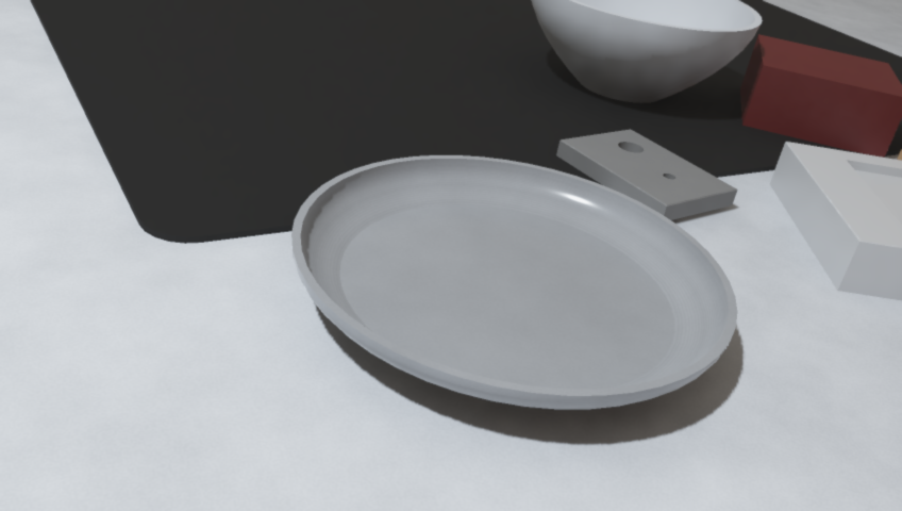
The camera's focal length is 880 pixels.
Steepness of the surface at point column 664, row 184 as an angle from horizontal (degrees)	2 deg
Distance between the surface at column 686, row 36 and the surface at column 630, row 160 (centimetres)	8.6 cm
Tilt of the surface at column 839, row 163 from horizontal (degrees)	0 deg
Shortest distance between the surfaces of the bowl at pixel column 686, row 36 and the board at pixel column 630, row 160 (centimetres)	4.3 cm
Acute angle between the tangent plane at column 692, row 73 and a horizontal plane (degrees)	53 deg
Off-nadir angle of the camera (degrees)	60 deg
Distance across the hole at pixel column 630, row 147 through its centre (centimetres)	1.3 cm
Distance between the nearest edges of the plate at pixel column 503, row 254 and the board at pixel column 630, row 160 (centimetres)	3.0 cm
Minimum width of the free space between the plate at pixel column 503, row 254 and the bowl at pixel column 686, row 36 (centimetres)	12.8 cm
